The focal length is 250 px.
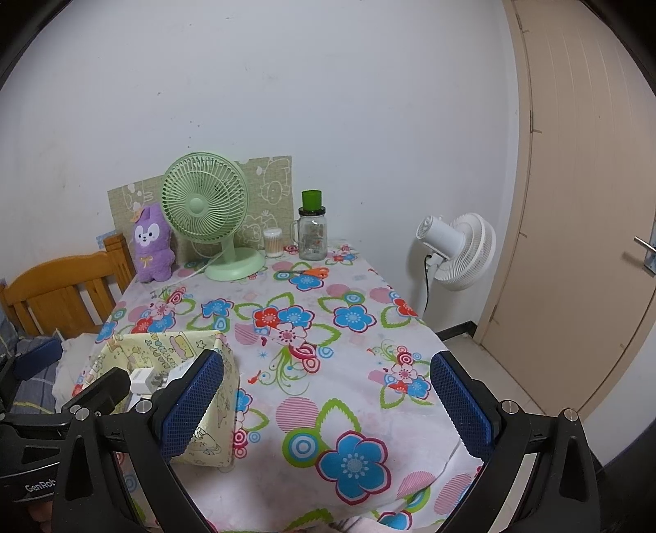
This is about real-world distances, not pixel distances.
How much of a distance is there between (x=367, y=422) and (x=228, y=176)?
1.643 feet

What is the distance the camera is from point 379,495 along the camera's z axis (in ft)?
0.652

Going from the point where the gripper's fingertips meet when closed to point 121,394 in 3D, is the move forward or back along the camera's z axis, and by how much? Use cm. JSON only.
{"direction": "back", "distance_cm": 2.9}

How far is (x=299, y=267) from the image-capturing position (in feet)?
2.170

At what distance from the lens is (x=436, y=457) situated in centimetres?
23.0

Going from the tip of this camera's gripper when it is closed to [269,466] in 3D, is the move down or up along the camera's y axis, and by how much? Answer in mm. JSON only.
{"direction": "down", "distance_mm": 181}

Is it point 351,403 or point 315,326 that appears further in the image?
point 315,326

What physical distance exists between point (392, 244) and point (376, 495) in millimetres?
835

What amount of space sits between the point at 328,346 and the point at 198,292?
0.358 m

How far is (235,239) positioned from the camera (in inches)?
29.33

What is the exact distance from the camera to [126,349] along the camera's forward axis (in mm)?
287

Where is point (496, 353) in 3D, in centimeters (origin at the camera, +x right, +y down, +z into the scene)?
(99.8, 42.1, 118.7)

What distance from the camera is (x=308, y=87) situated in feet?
1.884

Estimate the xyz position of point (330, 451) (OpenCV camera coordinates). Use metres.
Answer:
(0.005, 0.204, 0.254)

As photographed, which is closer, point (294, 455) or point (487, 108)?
point (294, 455)

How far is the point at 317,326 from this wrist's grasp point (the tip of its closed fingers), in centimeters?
33.4

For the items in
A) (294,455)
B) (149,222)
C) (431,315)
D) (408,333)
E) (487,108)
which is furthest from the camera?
(431,315)

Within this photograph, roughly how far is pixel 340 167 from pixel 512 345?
1.248 m

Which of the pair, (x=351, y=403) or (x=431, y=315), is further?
(x=431, y=315)

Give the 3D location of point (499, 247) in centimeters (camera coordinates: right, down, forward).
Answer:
(90.4, -17.3, 107.8)

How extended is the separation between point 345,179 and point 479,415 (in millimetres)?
780

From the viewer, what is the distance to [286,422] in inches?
11.39

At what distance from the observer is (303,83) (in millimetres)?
562

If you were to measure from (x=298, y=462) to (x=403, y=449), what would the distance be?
128mm

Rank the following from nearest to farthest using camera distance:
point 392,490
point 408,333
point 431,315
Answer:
point 392,490 < point 408,333 < point 431,315

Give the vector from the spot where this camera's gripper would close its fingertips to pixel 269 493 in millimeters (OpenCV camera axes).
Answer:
(-64, 200, 73)

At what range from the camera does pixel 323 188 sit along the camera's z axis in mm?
748
